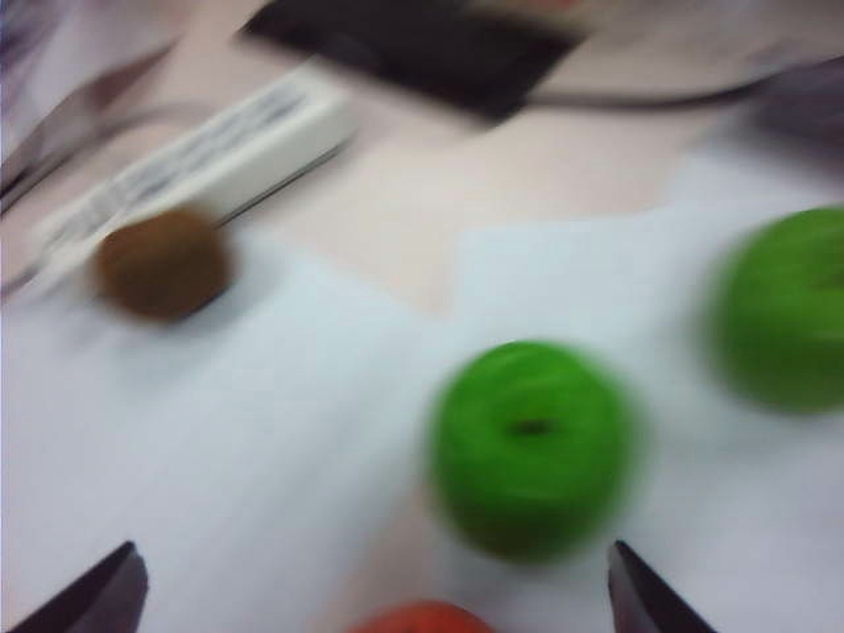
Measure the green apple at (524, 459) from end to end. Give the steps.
True span: about 7.6 cm
Edge pixels: (489, 551), (566, 350)
Span in the image = sqrt((566 - 489)^2 + (551 - 350)^2) = 215 px
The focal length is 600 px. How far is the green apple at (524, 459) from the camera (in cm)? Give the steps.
Distance = focal length * true span / span in the image = 600 * 7.6 / 215 = 21.2 cm
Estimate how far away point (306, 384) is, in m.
0.310
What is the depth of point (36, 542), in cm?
29.1
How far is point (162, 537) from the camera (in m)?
0.280
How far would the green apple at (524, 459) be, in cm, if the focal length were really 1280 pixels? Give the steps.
Distance = focal length * true span / span in the image = 1280 * 7.6 / 215 = 45.2 cm
